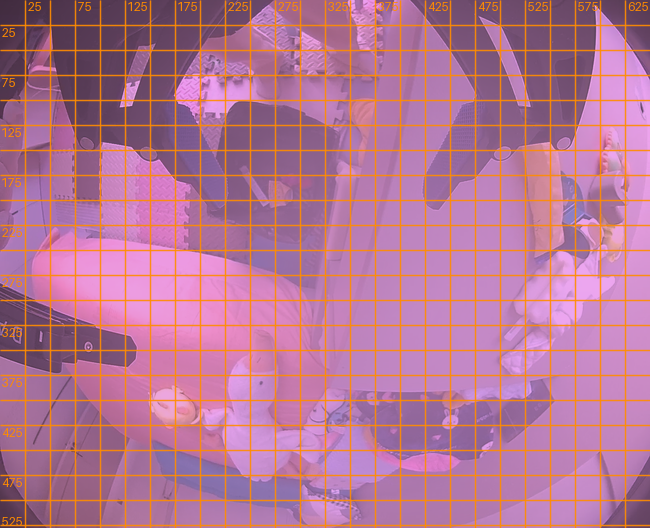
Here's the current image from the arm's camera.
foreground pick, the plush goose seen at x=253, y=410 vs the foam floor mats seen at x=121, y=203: the plush goose
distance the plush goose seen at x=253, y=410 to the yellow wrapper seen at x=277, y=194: 28.0 inches
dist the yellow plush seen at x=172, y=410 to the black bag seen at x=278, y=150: 40.1 inches
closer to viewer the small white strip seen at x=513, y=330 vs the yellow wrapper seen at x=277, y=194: the small white strip
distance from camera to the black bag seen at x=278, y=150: 30.9 inches
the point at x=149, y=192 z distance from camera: 34.0 inches
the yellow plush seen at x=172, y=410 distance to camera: 27.4 inches
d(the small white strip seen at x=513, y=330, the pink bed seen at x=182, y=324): 30.6 inches
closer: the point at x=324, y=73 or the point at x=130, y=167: the point at x=324, y=73
